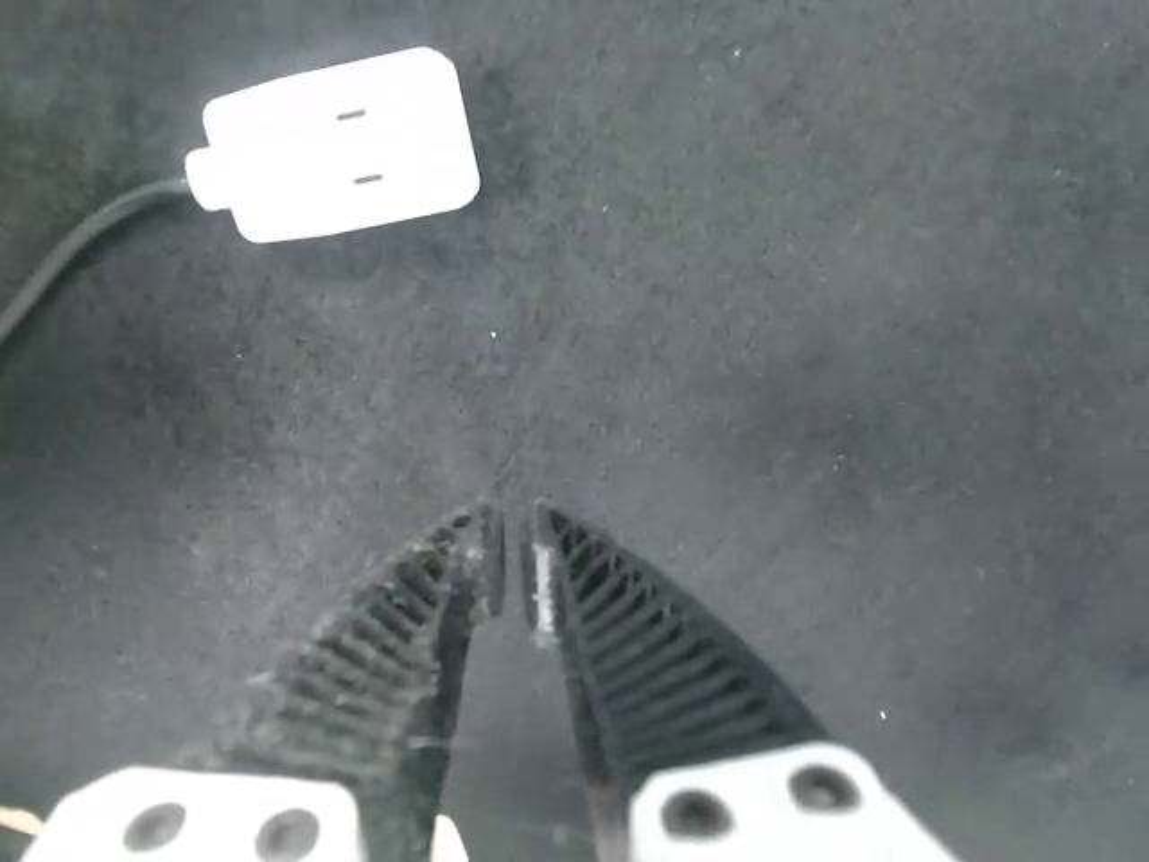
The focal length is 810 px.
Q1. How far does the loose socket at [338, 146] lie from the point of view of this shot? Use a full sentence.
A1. The camera sees the loose socket at [338, 146] at a depth of 16.0 centimeters.

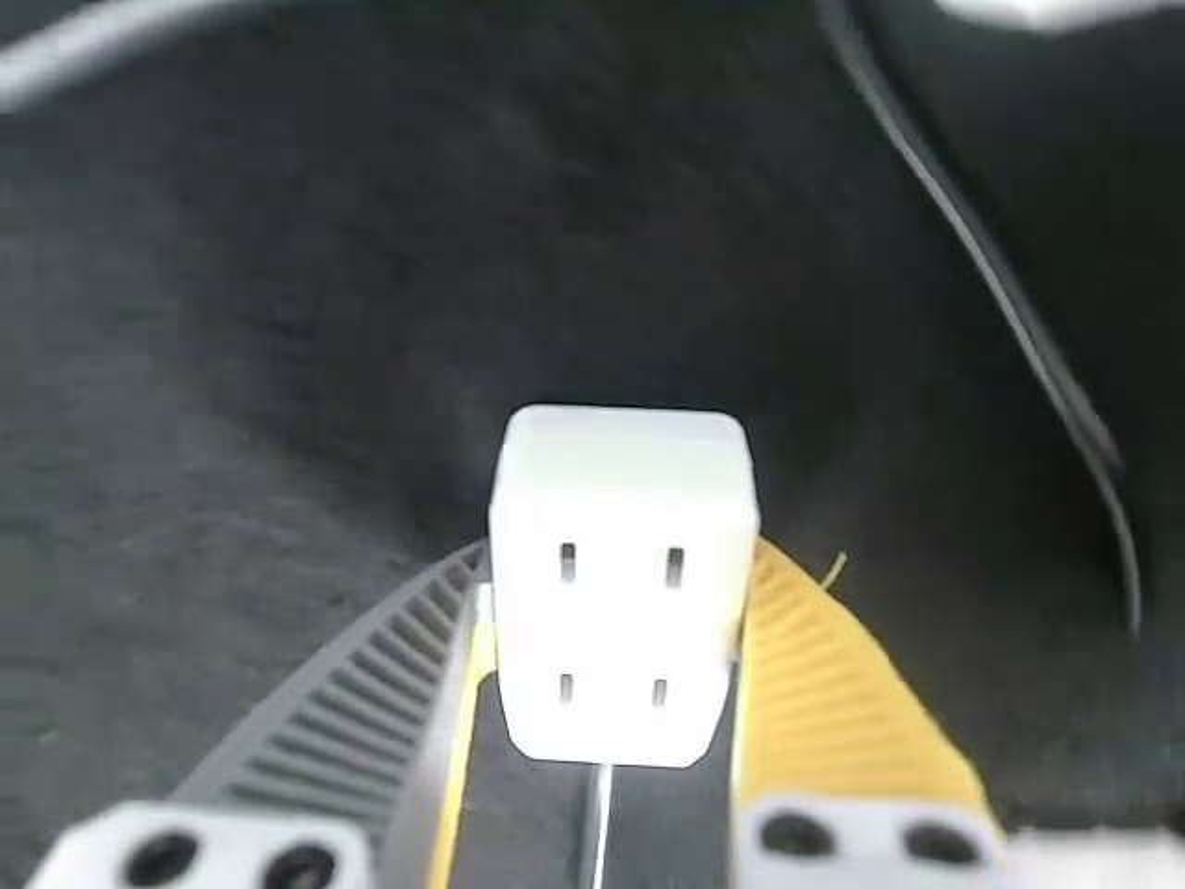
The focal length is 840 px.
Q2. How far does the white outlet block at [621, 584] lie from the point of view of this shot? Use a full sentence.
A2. The camera sees the white outlet block at [621, 584] at a depth of 10.5 centimeters.

